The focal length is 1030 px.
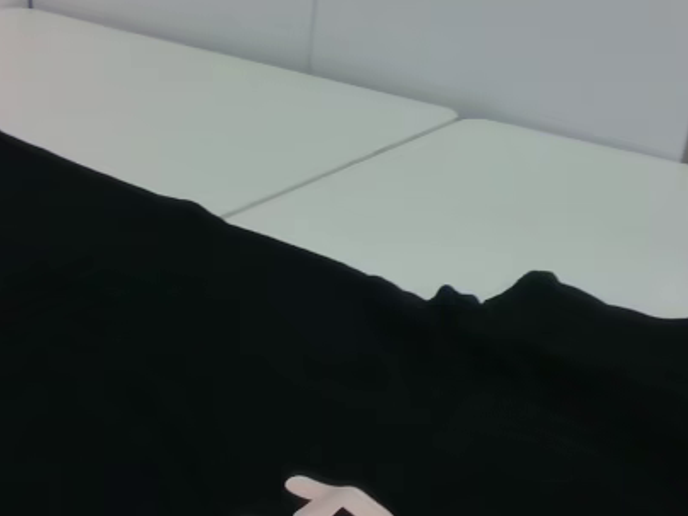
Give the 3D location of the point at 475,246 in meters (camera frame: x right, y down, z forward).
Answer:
(0.085, -0.008, 0.669)

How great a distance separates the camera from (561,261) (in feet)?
2.162

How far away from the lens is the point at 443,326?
21.00 inches

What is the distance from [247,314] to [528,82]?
1.669 ft

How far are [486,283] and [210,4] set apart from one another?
0.606 m

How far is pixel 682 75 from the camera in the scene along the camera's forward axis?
2.908 ft

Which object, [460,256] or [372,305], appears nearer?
[372,305]

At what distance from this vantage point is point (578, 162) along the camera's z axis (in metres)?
0.871

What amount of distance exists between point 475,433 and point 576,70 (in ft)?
1.826

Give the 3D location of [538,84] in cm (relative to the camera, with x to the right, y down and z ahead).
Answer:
(17.7, -15.9, 94.9)

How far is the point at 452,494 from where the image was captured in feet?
1.341

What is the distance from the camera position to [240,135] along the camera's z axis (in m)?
0.834

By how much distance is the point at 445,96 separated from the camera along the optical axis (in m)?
0.997

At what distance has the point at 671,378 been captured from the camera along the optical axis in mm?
504

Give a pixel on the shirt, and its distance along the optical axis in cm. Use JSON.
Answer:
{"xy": [34, 372], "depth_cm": 45.9}

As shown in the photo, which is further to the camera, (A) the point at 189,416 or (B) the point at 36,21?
(B) the point at 36,21

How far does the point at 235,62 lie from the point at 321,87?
0.380ft

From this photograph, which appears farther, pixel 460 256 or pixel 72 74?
pixel 72 74
